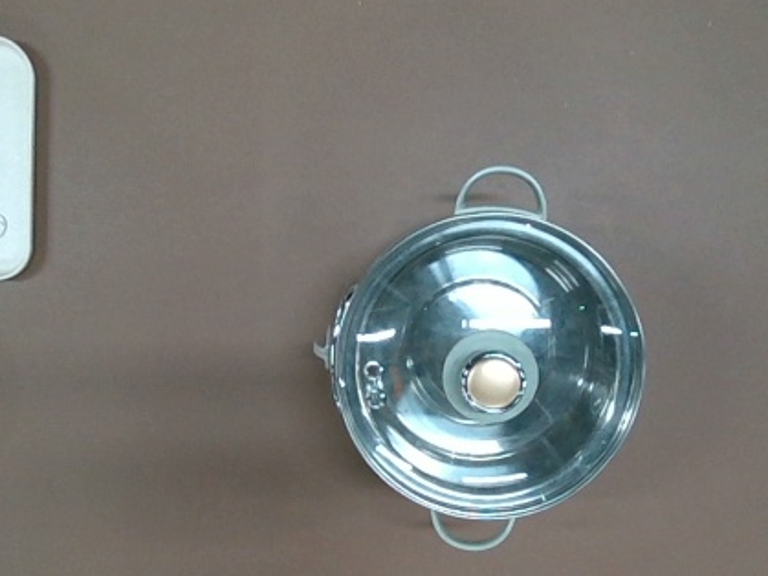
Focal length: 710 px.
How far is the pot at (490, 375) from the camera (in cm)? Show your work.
True size ≈ 24.3 cm
Edge pixels: (372, 467), (607, 262)
Size in the image = √((607 − 372)² + (467 − 262)²) = 312 px
Depth = focal length × true size ÷ size in the image = 710 × 24.3 ÷ 312 = 55.3 cm
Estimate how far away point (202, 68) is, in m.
0.646
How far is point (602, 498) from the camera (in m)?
0.703
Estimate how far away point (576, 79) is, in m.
0.643
